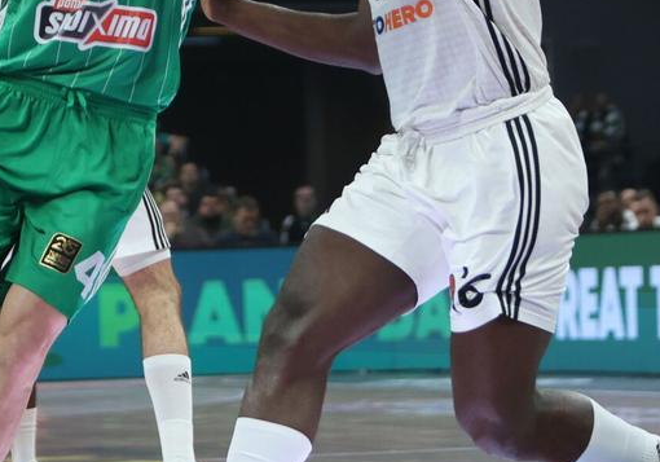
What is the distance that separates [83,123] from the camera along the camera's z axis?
5.92m

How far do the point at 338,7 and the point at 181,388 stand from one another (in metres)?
18.3

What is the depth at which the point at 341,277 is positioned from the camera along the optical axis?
5449 millimetres

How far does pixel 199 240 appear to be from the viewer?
20.4 metres

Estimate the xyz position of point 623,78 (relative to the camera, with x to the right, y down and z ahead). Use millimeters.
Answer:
(3766, -1969, 28108)

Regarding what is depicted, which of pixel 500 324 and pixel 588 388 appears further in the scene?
pixel 588 388

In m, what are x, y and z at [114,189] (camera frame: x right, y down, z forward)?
(-0.59, -0.11, 5.90)

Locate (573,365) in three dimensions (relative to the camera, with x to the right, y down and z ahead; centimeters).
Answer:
(205, 113, 1845)

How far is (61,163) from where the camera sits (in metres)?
5.82

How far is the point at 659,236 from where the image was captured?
58.4 feet

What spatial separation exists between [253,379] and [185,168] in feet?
53.1

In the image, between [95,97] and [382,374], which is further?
[382,374]

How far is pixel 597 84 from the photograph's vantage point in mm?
27948

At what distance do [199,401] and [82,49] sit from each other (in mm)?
10240

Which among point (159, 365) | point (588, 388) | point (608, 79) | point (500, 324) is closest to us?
point (500, 324)

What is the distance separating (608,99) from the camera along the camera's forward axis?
2700 cm

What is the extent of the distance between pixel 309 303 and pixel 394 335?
14.5m

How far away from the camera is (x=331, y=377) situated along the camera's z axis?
63.2 ft

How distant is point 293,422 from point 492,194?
762 millimetres

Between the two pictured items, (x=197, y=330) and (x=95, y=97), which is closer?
(x=95, y=97)

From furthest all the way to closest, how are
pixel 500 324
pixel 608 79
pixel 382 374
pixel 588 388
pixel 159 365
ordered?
pixel 608 79
pixel 382 374
pixel 588 388
pixel 159 365
pixel 500 324

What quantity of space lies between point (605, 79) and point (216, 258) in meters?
9.54

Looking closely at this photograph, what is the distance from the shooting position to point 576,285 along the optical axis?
737 inches
